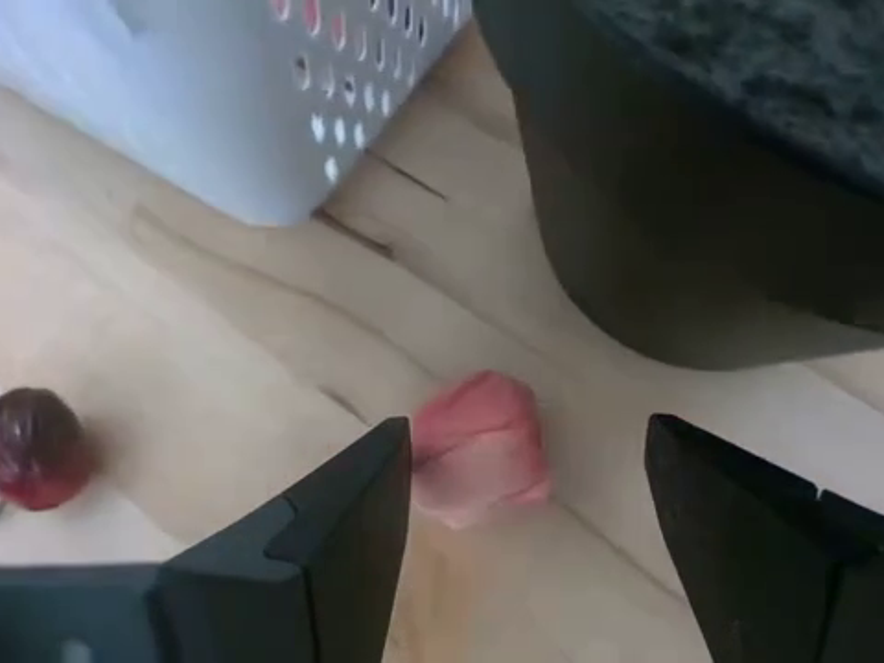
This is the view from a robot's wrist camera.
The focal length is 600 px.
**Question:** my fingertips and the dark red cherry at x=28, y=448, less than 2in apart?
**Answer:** No.

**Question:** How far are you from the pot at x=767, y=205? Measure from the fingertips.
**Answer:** About 0.065m.

